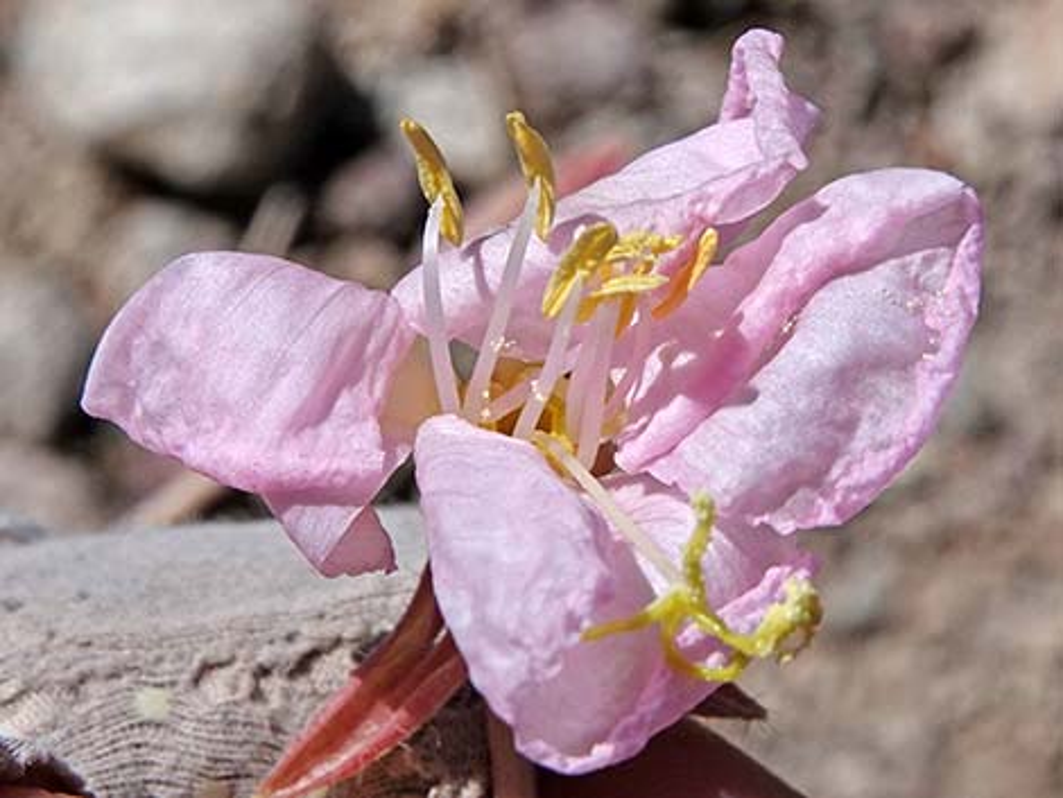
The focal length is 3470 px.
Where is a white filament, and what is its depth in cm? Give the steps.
Location: (500, 313)
Opposite edges: (471, 419), (534, 186)
Size in pixels = sqrt((534 - 471)^2 + (419 - 186)^2) = 241 px
Real size: about 1.3 cm
Depth = focal length * real size / size in pixels = 3470 * 1.3 / 241 = 18.7 cm
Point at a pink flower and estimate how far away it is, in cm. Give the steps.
Location: (586, 405)
Opposite edges: (91, 412), (966, 337)
Size in pixels = sqrt((966 - 91)^2 + (412 - 337)^2) = 878 px
Real size: about 4.5 cm
Depth = focal length * real size / size in pixels = 3470 * 4.5 / 878 = 17.8 cm
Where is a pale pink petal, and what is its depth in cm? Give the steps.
Location: (643, 200)
Opposite edges: (417, 326), (810, 105)
Size in pixels = sqrt((810 - 417)^2 + (326 - 105)^2) = 451 px
Real size: about 2.4 cm
Depth = focal length * real size / size in pixels = 3470 * 2.4 / 451 = 18.5 cm
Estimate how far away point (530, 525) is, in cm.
17.0
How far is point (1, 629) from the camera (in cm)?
20.5
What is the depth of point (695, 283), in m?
0.184
